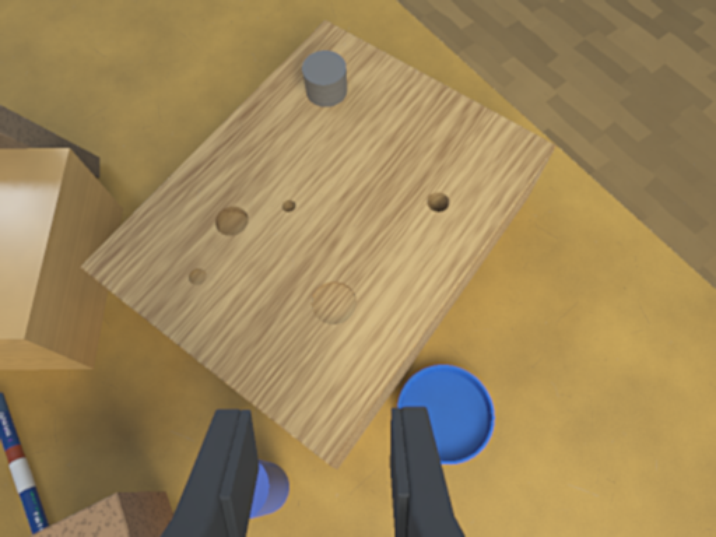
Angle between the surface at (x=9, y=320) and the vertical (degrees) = 90
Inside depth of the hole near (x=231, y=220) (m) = 0.01
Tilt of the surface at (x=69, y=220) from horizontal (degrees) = 90
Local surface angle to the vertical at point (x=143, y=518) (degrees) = 0
